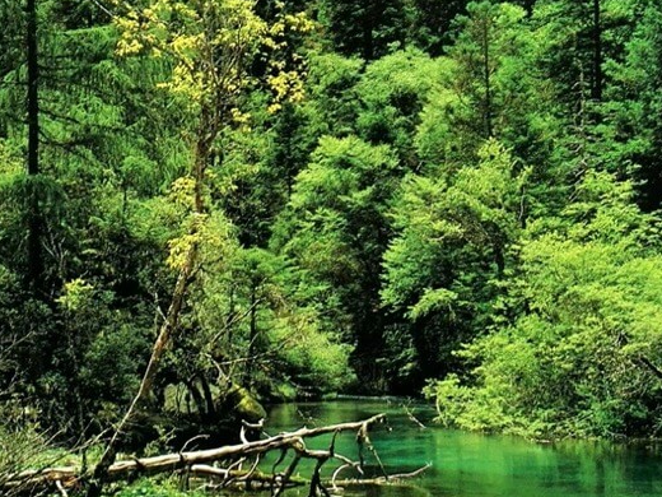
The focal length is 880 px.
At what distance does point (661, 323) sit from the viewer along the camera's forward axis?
22606 millimetres

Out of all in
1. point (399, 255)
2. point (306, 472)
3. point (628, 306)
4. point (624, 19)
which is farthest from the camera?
point (624, 19)

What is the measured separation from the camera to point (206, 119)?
50.3 feet

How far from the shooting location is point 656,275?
992 inches

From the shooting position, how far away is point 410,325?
136 ft

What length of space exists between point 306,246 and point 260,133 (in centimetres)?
914

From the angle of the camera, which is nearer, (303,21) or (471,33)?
(303,21)

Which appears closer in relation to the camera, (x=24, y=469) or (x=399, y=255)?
(x=24, y=469)

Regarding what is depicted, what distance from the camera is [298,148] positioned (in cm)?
4975

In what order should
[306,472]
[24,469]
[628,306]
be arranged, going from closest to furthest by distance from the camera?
1. [24,469]
2. [306,472]
3. [628,306]

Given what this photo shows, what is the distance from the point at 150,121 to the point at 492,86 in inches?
770

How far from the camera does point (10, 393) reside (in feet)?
59.1

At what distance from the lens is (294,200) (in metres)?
44.3

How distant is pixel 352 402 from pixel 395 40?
80.3 feet

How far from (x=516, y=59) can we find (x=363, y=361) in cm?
1605

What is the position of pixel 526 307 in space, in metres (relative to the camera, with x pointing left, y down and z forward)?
(-7.09, 2.15, 32.12)

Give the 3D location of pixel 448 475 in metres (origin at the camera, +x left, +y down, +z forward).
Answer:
(-2.41, 4.65, 18.03)

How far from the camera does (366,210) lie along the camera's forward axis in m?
43.4

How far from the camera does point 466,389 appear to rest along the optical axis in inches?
1105

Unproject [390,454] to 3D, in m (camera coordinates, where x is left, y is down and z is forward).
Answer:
(-1.47, 5.10, 21.87)

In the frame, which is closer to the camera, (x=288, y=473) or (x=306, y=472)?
(x=288, y=473)

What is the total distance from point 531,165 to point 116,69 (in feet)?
68.6

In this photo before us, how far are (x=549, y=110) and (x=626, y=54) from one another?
22.7ft
